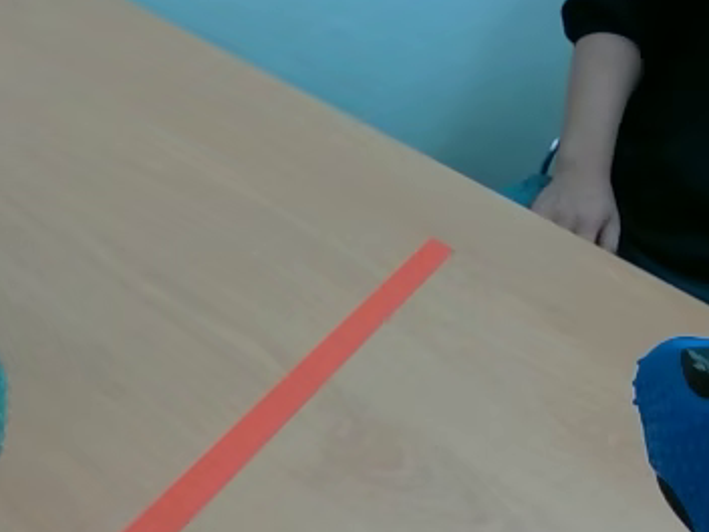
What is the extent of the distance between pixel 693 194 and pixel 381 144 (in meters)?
0.344

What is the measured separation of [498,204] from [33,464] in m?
0.399

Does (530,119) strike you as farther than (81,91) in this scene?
Yes

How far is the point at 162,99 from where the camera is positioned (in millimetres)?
648

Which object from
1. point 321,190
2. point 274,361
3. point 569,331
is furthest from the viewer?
point 321,190

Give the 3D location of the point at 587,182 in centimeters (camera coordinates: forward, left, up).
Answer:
(80.1, -23.6, 8.4)

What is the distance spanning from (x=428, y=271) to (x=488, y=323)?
59mm

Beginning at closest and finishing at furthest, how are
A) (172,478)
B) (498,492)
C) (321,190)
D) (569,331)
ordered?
(172,478), (498,492), (569,331), (321,190)

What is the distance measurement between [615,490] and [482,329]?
13.6 cm

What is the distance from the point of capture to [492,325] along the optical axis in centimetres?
52.4

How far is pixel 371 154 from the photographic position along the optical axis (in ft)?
2.128

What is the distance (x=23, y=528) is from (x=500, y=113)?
0.932 m

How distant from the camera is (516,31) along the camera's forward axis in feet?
3.495

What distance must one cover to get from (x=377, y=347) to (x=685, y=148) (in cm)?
47.2

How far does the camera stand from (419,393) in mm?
466

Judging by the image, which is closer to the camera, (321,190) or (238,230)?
(238,230)

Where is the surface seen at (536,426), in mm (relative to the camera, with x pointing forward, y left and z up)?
(464, -110, -96)

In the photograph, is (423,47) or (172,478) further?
(423,47)

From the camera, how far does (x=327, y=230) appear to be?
56.4 centimetres

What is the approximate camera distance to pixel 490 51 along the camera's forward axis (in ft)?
3.576

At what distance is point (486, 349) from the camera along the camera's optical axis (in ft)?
1.656

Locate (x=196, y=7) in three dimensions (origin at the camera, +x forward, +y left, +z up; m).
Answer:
(1.059, 0.202, 0.330)

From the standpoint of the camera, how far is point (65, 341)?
44.3cm
